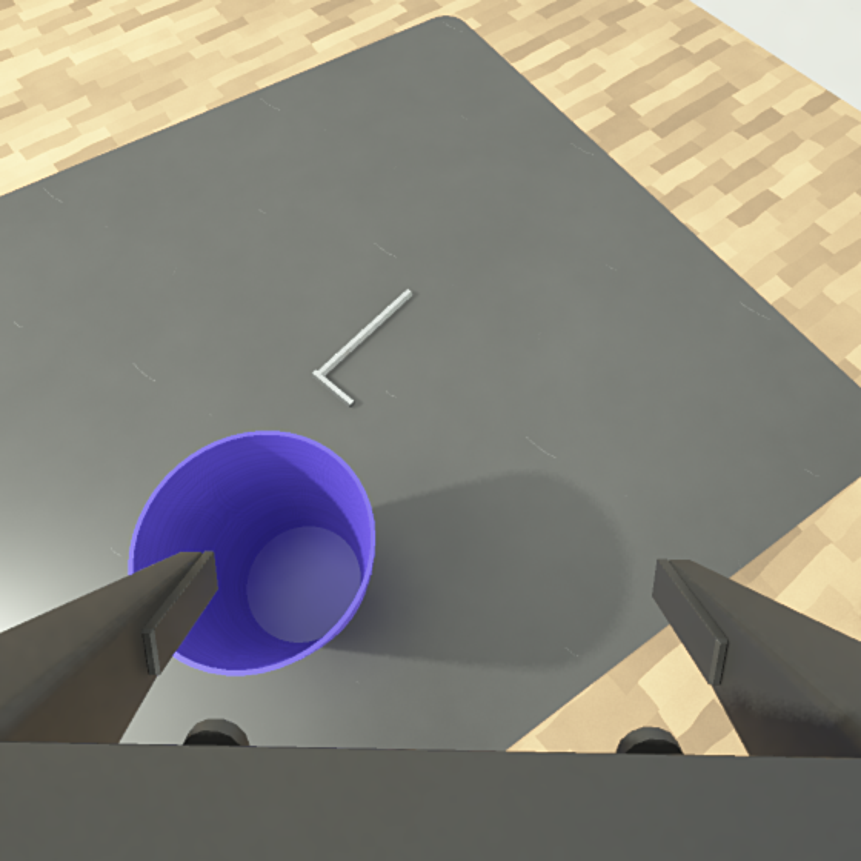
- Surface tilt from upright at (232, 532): 10 degrees
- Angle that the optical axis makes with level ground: 66 degrees
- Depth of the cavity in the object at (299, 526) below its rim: 8.1 centimetres
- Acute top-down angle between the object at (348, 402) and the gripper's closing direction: 50 degrees
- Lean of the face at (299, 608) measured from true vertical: 90 degrees
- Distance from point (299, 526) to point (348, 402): 6.9 centimetres
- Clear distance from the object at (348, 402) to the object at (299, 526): 6.3 centimetres
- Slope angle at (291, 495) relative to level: 81 degrees
